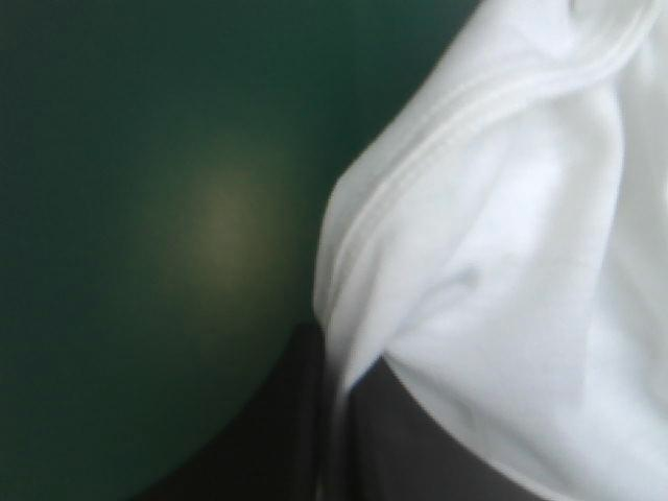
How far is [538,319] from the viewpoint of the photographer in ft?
0.445

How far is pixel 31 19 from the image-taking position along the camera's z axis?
16.6 centimetres

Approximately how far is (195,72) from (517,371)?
4.93 inches

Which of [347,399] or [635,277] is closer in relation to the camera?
[347,399]

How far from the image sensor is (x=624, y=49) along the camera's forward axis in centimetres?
14.2

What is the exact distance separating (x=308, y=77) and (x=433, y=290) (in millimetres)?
73

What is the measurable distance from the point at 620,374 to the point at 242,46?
14.3cm

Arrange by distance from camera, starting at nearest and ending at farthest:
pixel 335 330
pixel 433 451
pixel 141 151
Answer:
pixel 433 451, pixel 335 330, pixel 141 151

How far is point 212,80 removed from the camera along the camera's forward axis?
0.519 ft

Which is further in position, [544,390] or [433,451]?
[544,390]

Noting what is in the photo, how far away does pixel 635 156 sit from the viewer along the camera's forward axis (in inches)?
5.65

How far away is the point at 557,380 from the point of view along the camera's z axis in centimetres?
13.5

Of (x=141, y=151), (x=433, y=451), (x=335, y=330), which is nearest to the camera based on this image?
(x=433, y=451)

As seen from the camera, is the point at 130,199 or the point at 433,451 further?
the point at 130,199

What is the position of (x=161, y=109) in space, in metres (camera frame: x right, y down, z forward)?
(-0.053, -0.036, 0.162)

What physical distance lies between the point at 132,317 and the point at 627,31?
0.170 metres

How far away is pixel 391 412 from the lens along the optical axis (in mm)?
80

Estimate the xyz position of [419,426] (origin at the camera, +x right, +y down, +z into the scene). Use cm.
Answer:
(1.3, 3.0, 7.6)

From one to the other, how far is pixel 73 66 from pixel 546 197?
0.489 ft

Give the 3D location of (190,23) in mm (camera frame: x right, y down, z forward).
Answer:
(-42, -61, 157)

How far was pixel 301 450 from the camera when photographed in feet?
0.231

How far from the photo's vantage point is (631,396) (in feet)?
0.473

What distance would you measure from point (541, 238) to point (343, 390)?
0.077m
